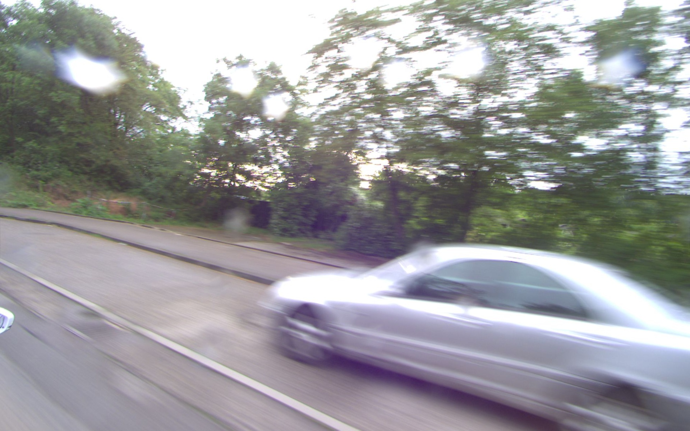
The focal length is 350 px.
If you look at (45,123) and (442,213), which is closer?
(442,213)

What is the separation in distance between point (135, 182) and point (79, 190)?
2.82 metres

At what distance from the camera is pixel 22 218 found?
496 inches

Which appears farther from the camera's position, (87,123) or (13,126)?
(13,126)

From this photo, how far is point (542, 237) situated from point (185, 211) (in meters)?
20.3

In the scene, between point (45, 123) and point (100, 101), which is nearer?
point (100, 101)

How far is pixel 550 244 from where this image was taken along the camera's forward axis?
13.8 meters

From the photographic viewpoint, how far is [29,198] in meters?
15.9

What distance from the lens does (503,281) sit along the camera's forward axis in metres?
3.18

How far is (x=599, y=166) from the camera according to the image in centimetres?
1259

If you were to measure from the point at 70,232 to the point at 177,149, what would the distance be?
14925 millimetres

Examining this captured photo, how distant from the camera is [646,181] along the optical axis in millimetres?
11648

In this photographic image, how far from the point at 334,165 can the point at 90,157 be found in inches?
590

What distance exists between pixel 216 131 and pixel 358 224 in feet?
28.5

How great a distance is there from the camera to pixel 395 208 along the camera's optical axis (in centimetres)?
1599

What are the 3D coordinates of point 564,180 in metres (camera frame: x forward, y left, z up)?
(11.50, -7.07, 1.41)

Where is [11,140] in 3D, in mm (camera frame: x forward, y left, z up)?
(19730, 18660, 4551)

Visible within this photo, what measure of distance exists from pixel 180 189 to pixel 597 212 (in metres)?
22.8

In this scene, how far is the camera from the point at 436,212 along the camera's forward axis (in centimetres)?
1621

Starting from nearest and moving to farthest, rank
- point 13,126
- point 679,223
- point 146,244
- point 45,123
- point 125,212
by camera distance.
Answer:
point 146,244
point 679,223
point 125,212
point 45,123
point 13,126

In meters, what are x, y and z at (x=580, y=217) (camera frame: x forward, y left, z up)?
(14.17, -9.35, 0.29)

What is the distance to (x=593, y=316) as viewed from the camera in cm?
308

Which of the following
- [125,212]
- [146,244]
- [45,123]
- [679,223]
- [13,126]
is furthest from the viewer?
[13,126]
